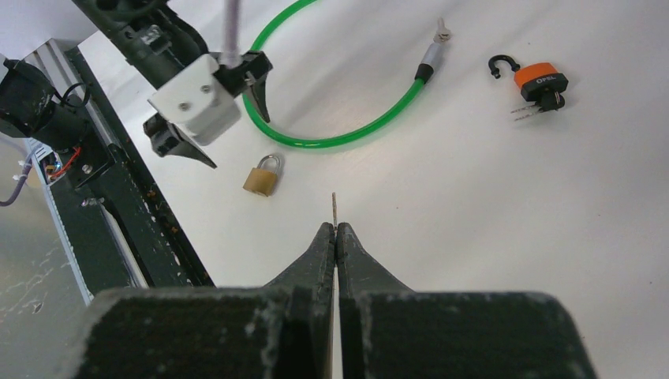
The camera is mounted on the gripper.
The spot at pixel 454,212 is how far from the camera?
The camera is 0.38 meters from the spot at pixel 454,212.
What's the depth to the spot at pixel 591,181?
Roughly 0.36 meters from the viewpoint.
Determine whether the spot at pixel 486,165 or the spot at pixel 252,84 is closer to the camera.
Should be the spot at pixel 252,84.
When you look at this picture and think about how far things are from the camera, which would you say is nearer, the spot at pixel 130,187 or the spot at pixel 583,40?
Should be the spot at pixel 583,40.
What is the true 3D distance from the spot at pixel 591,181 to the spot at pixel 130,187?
It comes to 0.59 meters.
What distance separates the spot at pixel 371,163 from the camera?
Its depth is about 0.43 meters.
